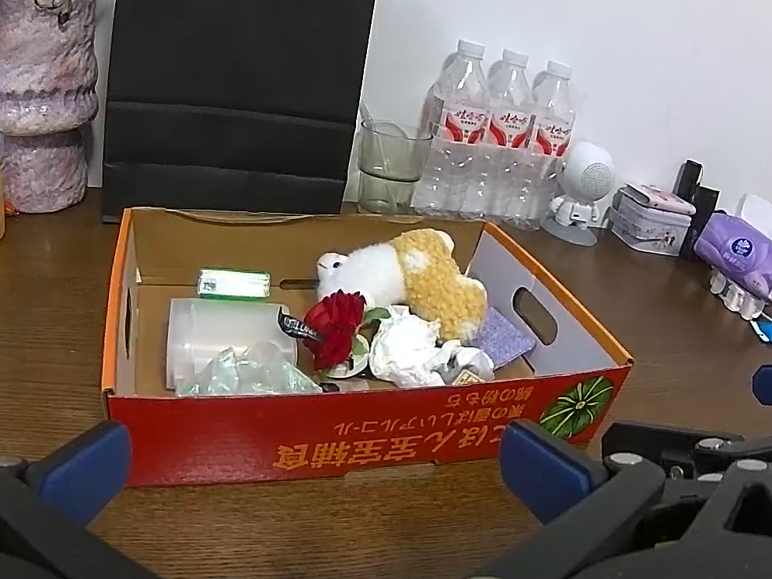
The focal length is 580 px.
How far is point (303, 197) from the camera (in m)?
0.60
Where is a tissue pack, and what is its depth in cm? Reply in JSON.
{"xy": [748, 260], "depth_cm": 58.7}
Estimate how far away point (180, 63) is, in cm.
52.2
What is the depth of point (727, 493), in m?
0.07
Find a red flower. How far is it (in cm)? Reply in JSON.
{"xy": [336, 326], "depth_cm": 38.5}
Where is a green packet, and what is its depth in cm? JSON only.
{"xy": [235, 281], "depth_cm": 39.6}
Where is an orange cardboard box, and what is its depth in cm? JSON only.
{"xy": [359, 444], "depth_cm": 31.1}
